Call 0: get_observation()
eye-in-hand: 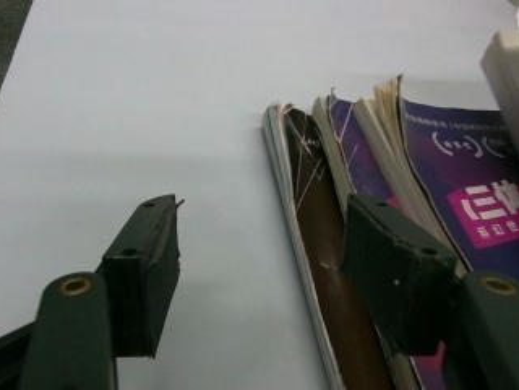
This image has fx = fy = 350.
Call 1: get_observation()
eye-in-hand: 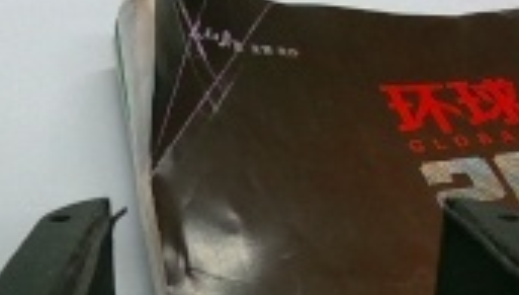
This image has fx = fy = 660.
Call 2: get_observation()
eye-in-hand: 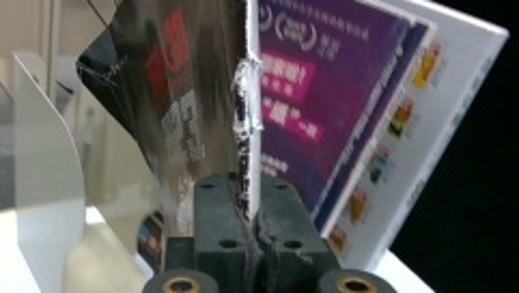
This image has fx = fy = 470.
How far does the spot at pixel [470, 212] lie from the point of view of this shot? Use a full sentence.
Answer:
The z-distance from the camera to the spot at pixel [470, 212] is 103.1cm.
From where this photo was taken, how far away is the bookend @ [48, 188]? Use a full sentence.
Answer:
As far as I can tell, the bookend @ [48, 188] is 27.9cm from the camera.
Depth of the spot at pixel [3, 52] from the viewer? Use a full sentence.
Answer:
The spot at pixel [3, 52] has a depth from the camera of 143.4cm.
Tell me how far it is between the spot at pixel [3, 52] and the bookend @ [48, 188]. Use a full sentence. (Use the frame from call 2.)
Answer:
The estimated distance from the bookend @ [48, 188] to the spot at pixel [3, 52] is 138.7cm.
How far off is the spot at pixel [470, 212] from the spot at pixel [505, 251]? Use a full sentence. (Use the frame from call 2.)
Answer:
The spot at pixel [505, 251] and the spot at pixel [470, 212] are 9.8cm apart.
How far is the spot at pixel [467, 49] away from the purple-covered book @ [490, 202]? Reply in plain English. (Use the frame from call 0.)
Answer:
Straight-line distance, the spot at pixel [467, 49] to the purple-covered book @ [490, 202]: 20.4cm.
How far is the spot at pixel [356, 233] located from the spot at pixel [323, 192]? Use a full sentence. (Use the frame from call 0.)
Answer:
From the spot at pixel [356, 233] to the spot at pixel [323, 192] it is 7.1cm.
